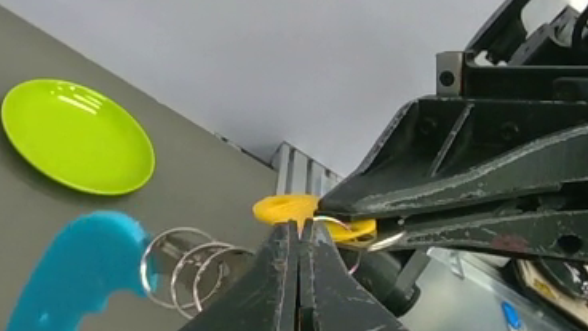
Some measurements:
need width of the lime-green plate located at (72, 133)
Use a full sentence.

The estimated width of the lime-green plate located at (72, 133) is 15.1 centimeters.

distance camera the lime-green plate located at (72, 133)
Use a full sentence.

The lime-green plate located at (72, 133) sits 60.4 centimeters from the camera.

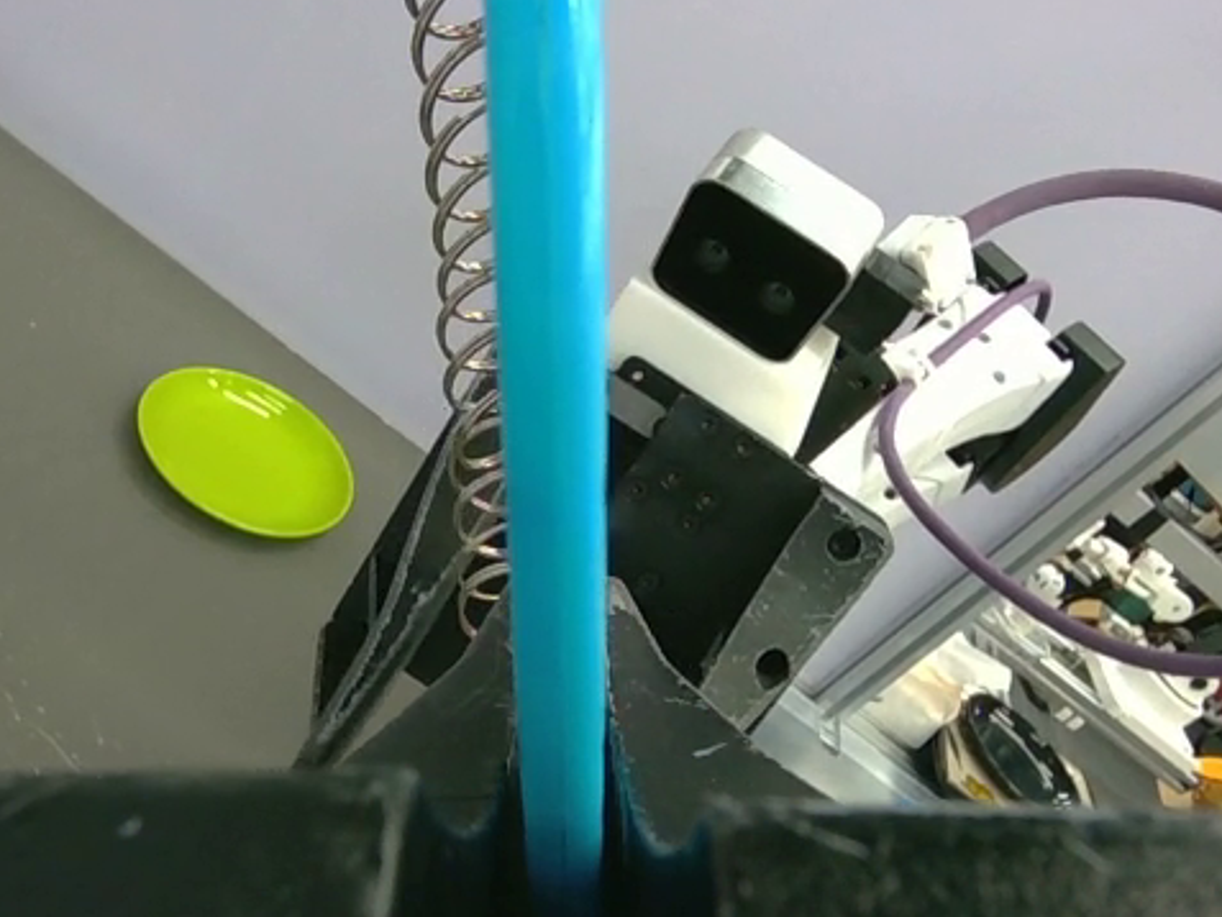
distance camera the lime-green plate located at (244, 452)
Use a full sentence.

The lime-green plate located at (244, 452) sits 67.9 centimeters from the camera.

